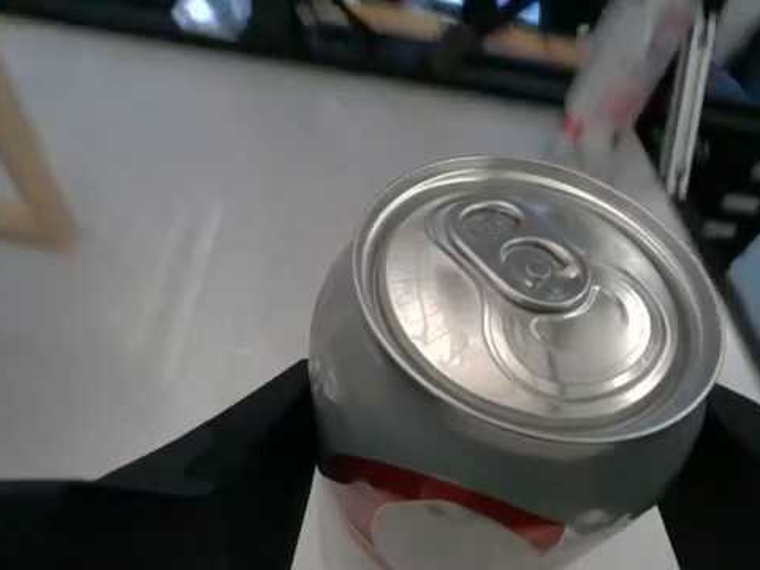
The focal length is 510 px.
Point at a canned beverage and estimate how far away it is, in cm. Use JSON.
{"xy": [515, 345], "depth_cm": 6.8}
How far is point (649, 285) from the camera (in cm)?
7.8
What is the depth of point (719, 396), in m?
0.081
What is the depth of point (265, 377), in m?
0.265
